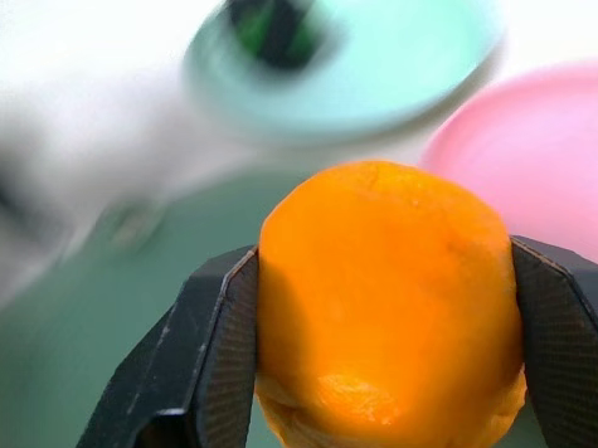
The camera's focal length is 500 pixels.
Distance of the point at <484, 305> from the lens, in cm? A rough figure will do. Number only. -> 8
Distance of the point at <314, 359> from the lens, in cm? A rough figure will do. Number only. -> 8
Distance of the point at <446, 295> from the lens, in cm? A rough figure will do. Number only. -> 8
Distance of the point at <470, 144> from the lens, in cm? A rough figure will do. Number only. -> 25
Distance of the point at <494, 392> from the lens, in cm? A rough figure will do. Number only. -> 8
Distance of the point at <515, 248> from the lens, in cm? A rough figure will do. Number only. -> 9
